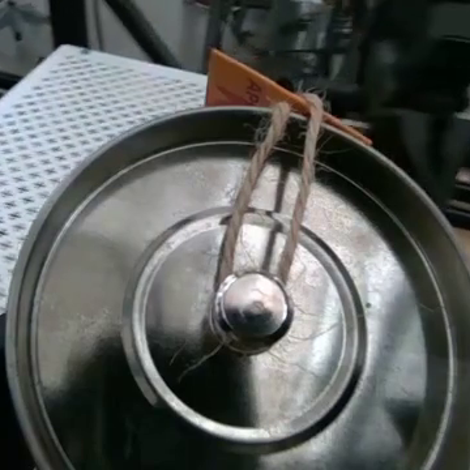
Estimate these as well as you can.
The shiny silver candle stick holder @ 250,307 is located 4 cm from the end effector's fingertips.
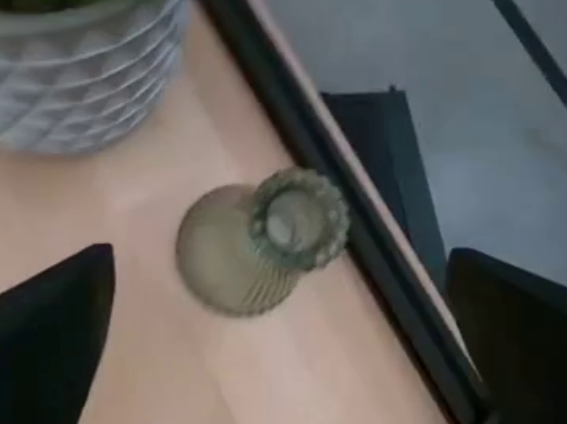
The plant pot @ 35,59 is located 11 cm from the end effector's fingertips.
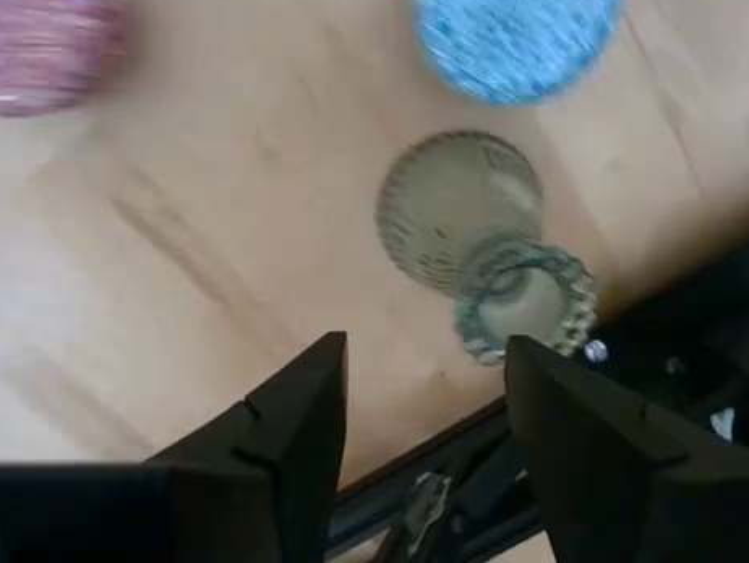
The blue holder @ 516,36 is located 11 cm from the end effector's fingertips.
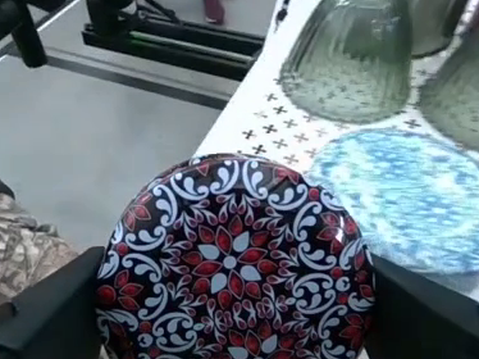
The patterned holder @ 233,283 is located 2 cm from the end effector's fingertips.
